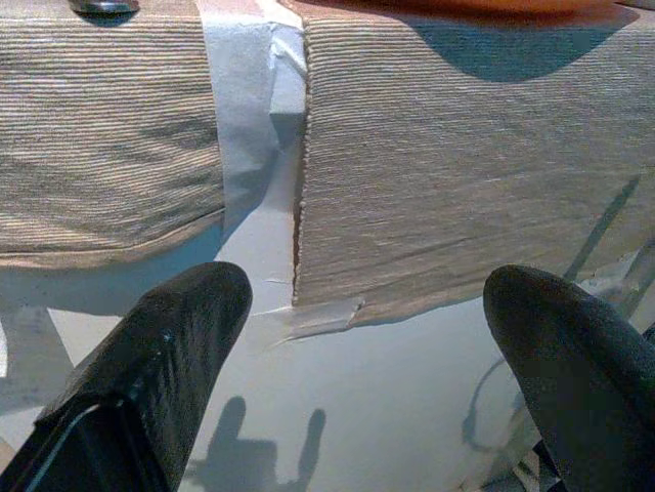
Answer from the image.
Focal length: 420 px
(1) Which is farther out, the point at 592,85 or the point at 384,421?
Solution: The point at 384,421
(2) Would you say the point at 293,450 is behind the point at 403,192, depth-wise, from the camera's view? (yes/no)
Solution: Yes
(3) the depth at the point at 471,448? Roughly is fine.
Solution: 646 millimetres
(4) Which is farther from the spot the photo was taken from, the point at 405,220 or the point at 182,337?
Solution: The point at 405,220
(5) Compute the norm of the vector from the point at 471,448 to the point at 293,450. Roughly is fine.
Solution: 336 millimetres
